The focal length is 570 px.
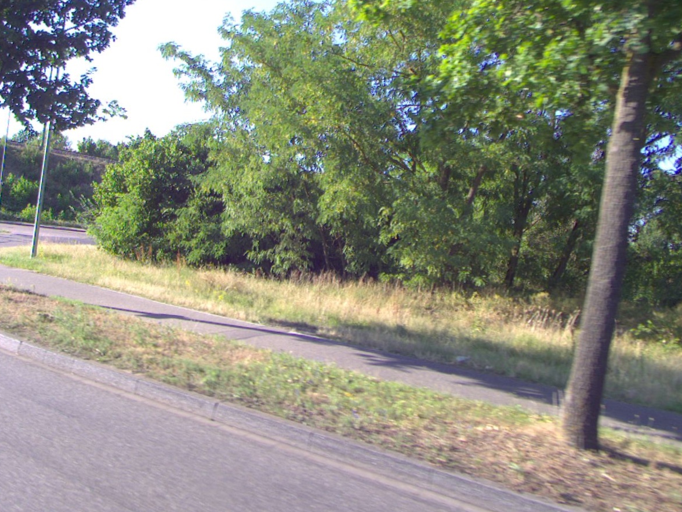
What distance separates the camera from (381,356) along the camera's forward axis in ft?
29.1

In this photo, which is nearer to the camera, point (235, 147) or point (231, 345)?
point (231, 345)

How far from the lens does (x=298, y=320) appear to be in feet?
36.9

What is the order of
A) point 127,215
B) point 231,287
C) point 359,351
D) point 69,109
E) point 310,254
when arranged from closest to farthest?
point 359,351 → point 69,109 → point 231,287 → point 310,254 → point 127,215

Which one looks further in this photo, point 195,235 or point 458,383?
point 195,235

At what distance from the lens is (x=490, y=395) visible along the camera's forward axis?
7314mm

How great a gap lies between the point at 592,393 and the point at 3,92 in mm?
9953

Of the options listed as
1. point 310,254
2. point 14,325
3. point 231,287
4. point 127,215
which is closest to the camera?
point 14,325

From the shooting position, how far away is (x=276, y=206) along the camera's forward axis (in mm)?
17279

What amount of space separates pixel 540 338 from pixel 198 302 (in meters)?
6.80

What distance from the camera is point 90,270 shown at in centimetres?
1602

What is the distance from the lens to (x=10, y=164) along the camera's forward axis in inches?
1843

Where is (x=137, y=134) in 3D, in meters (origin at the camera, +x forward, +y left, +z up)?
(23.46, 8.63, 4.97)

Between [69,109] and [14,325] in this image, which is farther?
[69,109]

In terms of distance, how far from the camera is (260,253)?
62.9ft

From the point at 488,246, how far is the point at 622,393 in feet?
21.3

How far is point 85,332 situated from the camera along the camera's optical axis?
677 cm

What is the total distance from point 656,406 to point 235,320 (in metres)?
6.48

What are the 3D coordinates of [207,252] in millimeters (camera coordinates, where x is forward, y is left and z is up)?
(19490, 4652, 114)

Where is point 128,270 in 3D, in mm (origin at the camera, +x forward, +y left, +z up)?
(17945, 6934, -444)

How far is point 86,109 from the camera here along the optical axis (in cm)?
1086

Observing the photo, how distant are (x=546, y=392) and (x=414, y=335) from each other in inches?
126

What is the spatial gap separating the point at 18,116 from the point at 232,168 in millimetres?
11833
